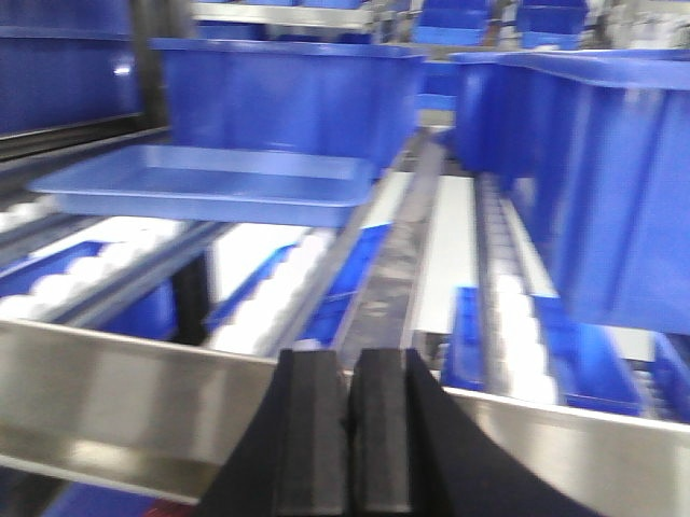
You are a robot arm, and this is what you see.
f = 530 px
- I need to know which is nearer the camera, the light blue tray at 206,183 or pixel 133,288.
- pixel 133,288
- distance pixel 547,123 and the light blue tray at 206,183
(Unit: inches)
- 15.6in
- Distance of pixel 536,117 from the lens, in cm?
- 49.4cm
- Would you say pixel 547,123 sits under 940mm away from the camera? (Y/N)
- Y
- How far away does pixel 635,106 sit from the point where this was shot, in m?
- 0.306m
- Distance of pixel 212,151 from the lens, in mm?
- 709mm
